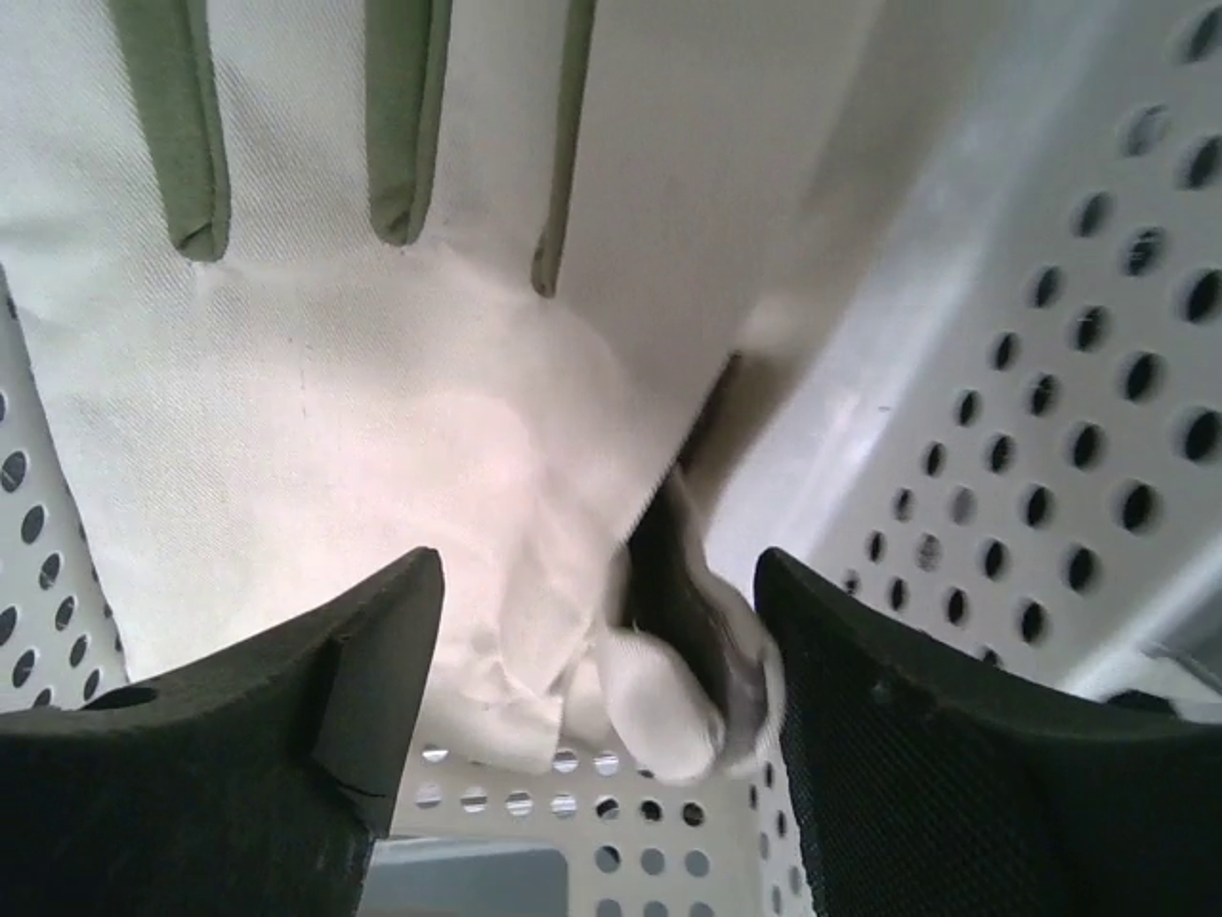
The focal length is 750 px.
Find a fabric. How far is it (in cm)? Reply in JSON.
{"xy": [298, 409], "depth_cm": 16.1}
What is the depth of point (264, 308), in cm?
14.2
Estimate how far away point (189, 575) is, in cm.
18.8
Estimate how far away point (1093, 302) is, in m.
0.131
